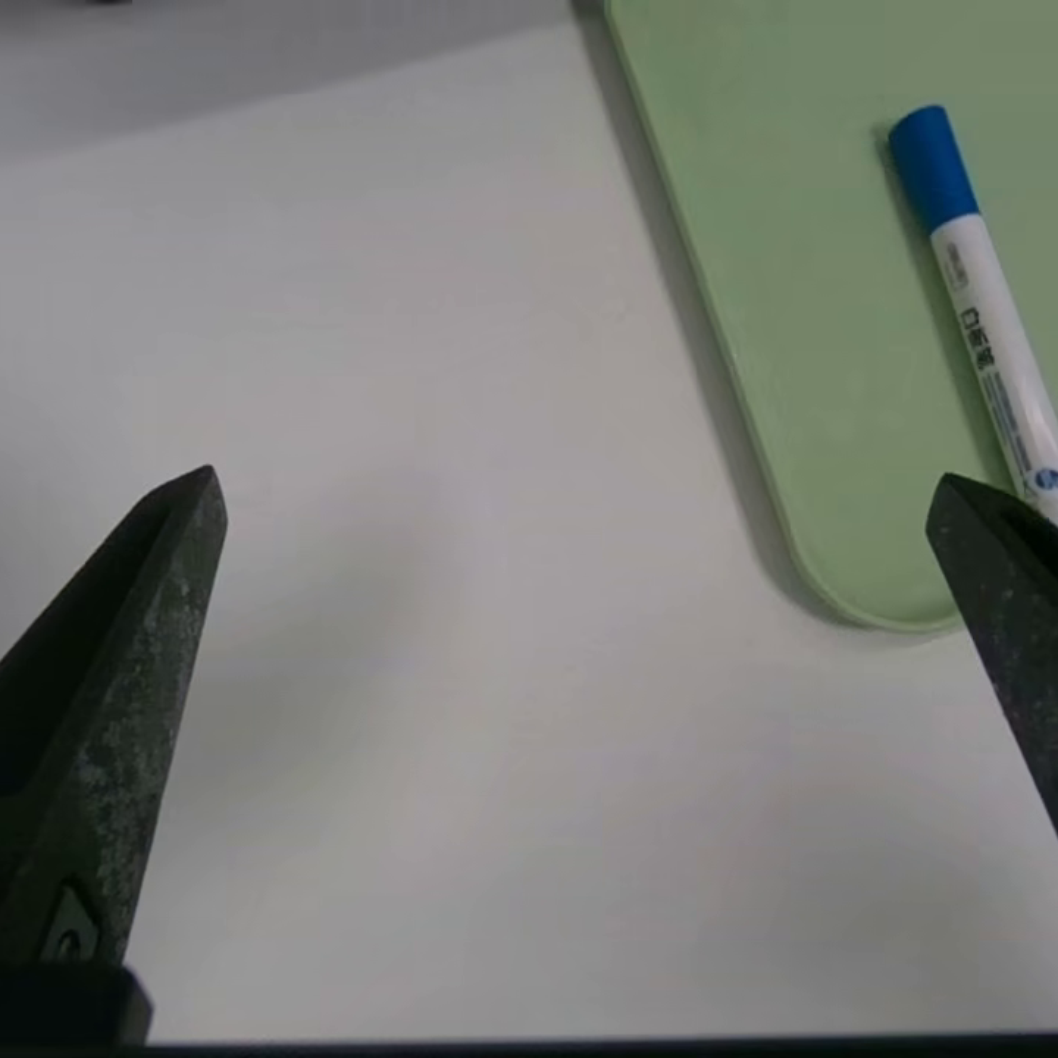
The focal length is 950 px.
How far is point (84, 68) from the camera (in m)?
0.32
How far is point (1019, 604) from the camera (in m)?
0.10
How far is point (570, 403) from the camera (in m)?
0.29
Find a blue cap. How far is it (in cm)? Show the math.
Location: (923, 144)
Edges: (911, 111), (948, 220)
Span in the image = √((948 − 911)² + (220 − 111)²) = 115 px
Real span ≈ 3.7 cm
Depth = focal length × real span / span in the image = 950 × 3.7 / 115 = 30.6 cm
